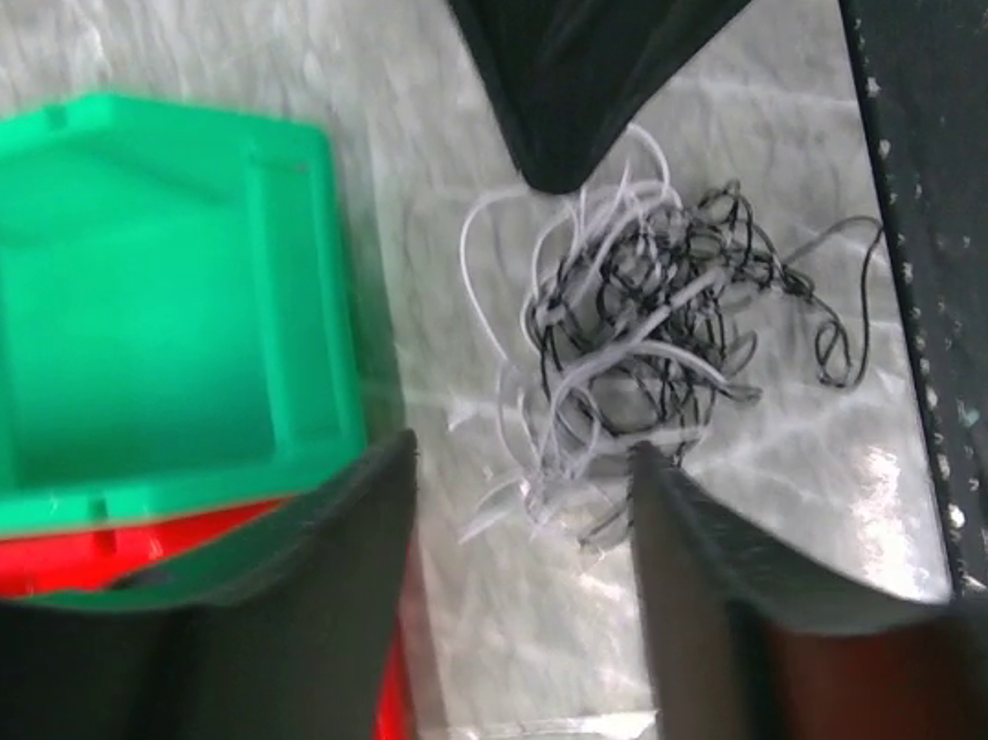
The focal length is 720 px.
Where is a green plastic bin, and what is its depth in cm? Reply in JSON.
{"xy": [162, 370], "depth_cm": 28.2}
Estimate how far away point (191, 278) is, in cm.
28.0
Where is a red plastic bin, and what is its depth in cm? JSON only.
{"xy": [89, 559], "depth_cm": 20.0}
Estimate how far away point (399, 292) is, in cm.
26.7
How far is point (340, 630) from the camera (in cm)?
9.6
